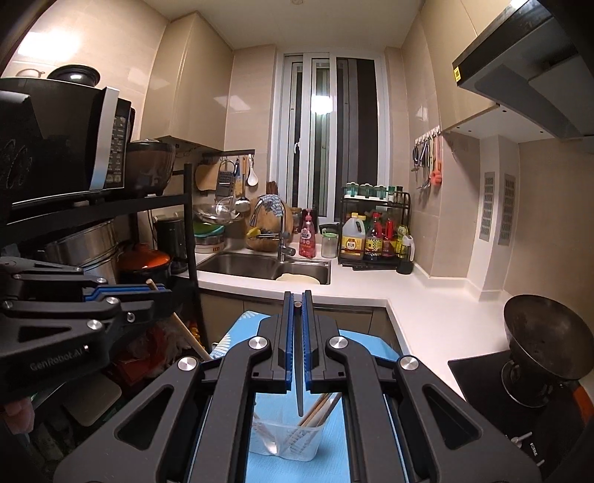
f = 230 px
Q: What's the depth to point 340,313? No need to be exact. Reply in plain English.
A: It's 867 millimetres away.
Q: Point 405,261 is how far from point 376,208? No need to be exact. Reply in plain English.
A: Somewhere around 363 millimetres.
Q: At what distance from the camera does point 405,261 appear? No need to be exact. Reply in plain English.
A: Estimated at 1074 millimetres.
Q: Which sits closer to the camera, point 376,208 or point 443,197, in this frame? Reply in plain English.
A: Should be point 443,197.
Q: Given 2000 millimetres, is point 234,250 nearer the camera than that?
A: Yes
